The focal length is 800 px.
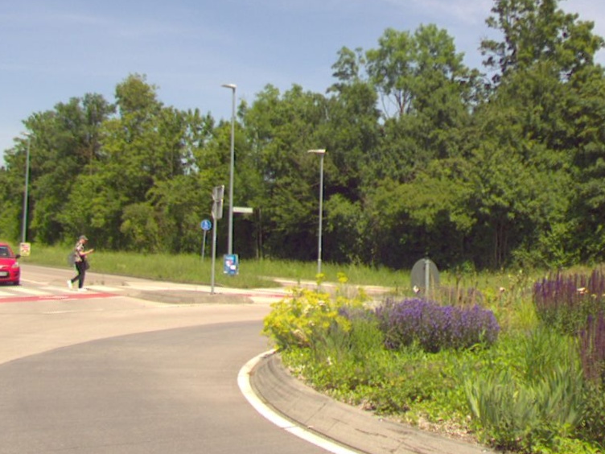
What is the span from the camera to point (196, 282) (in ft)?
122

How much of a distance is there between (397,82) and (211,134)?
20916mm

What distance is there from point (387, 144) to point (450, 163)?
14.2 feet

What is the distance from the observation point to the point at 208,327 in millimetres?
16578

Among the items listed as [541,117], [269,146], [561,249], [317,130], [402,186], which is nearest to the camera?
[561,249]

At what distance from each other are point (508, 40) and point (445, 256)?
16.8m

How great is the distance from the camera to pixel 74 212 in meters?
79.4

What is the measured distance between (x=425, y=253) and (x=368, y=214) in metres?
6.00

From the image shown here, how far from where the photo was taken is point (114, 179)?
70.6 m

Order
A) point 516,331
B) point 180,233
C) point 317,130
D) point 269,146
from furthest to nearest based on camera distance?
point 180,233, point 269,146, point 317,130, point 516,331

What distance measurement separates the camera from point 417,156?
1717 inches

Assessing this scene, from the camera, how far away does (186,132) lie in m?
72.8

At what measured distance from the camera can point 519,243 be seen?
36.6 m

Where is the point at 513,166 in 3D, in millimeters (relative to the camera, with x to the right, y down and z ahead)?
(9691, -2695, 36313)

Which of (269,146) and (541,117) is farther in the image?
(269,146)

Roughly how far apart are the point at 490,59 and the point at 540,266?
2151 cm

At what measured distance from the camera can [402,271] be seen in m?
41.0

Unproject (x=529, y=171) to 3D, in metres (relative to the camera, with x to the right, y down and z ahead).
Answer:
(10.99, -2.59, 38.22)

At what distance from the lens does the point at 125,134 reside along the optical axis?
74.4 metres

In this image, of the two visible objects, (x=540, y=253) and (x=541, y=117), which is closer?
(x=540, y=253)

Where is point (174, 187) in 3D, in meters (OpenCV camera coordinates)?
(-9.61, -2.93, 60.67)

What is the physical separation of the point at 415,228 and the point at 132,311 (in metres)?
19.4

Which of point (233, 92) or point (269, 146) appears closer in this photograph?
point (233, 92)
